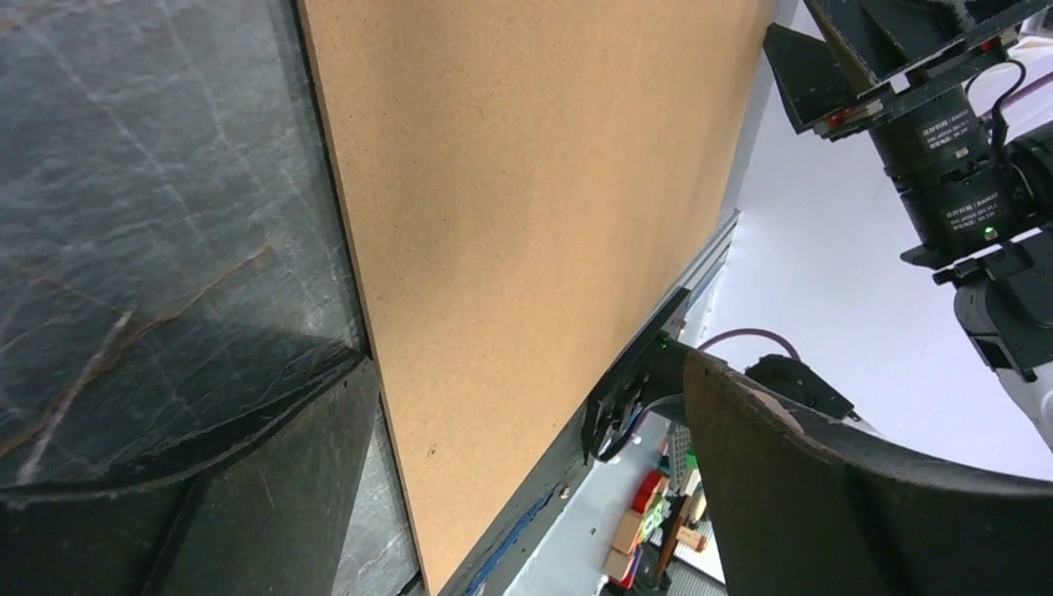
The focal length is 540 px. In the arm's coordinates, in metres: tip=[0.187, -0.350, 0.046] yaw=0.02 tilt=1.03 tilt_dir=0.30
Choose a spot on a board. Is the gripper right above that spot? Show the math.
Board: at (532, 118)
Spot straight below the gripper: (422, 321)
Error right in the picture ≈ 0.060 m
Error up in the picture ≈ 0.047 m
Picture right, in the arm's axes = (cos(yaw), sin(yaw)) = (cos(0.02), sin(0.02)) = (1.000, 0.020)
Picture up, in the arm's axes = (-sin(yaw), cos(yaw)) = (-0.020, 1.000)
Move = error right * picture right + error up * picture up = 0.060 * (1.000, 0.020) + 0.047 * (-0.020, 1.000) = (0.059, 0.048) m
Goal = tip + move = (0.187, -0.350) + (0.059, 0.048) = (0.246, -0.302) m
Distance to move = sqrt(0.059^2 + 0.048^2) = 0.076 m
Lined up (within 0.02 m)? 0.076 >= 0.02, so no
